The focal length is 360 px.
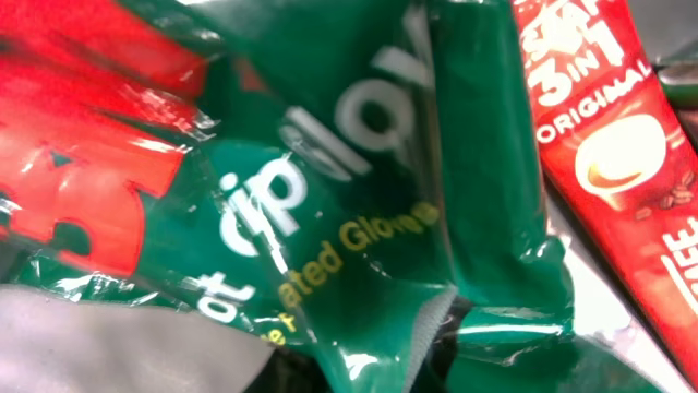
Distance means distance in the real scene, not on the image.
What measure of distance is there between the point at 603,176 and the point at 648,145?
1.1 cm

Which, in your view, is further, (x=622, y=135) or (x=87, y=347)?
(x=87, y=347)

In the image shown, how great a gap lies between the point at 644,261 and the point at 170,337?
0.434 feet

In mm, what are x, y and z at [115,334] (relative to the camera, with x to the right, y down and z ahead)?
(-70, 41, 104)

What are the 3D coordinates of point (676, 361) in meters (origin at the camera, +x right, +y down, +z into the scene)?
(0.096, 0.048, 0.103)

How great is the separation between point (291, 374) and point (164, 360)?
0.210 ft

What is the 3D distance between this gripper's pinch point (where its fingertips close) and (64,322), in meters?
0.083

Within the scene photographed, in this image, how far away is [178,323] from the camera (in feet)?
0.342

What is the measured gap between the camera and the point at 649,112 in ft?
0.263

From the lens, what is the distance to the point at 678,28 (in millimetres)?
79

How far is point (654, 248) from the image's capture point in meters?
0.088

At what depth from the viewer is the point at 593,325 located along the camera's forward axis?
0.103 metres

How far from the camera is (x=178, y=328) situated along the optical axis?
0.342 feet

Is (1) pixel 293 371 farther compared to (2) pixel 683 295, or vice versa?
(2) pixel 683 295

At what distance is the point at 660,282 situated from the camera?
91mm

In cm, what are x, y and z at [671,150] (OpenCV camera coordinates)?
(7.5, -1.1, 8.1)

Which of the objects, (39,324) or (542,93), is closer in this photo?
(542,93)

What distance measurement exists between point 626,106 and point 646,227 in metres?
0.031

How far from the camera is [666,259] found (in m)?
0.088

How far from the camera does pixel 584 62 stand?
3.12 inches

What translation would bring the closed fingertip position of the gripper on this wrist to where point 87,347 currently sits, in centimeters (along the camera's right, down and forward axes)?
(-7.7, 1.1, 0.8)

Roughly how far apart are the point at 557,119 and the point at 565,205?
25 mm

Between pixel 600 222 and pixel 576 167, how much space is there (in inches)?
0.65

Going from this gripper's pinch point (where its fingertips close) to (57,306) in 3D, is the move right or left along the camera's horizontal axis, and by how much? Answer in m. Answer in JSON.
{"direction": "left", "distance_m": 0.084}
